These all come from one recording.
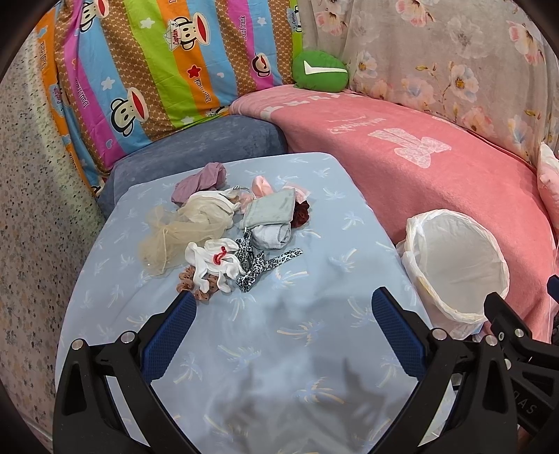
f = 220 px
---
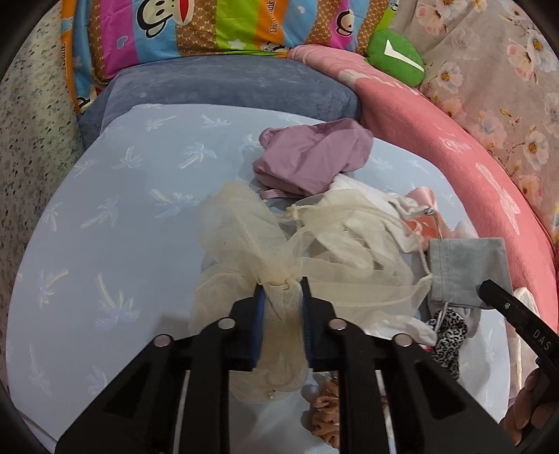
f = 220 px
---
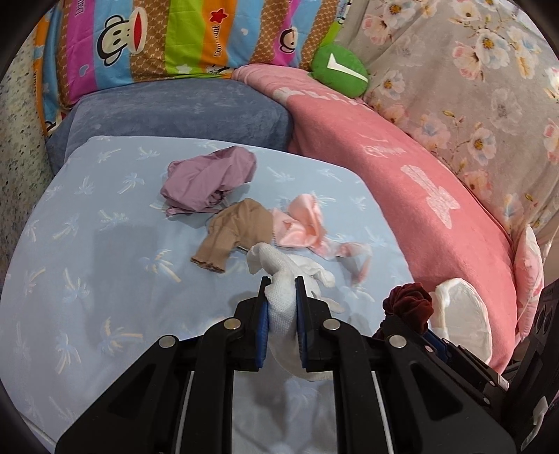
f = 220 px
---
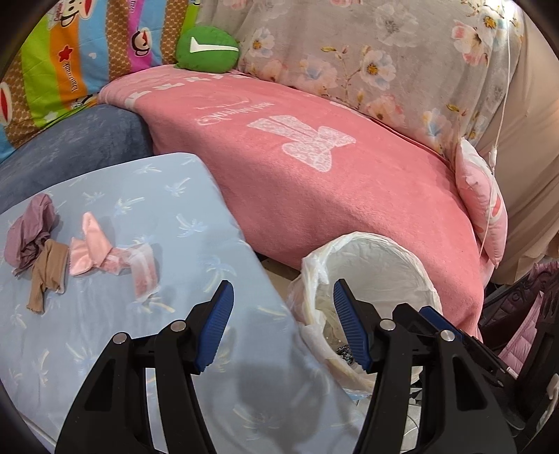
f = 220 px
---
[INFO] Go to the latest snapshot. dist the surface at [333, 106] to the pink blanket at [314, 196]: 62 centimeters
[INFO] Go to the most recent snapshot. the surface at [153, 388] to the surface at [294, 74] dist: 115 centimeters
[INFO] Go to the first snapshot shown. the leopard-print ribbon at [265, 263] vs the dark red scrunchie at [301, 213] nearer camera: the leopard-print ribbon
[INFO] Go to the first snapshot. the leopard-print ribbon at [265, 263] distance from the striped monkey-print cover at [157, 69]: 96 centimeters
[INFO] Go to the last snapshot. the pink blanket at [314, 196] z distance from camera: 37 centimeters
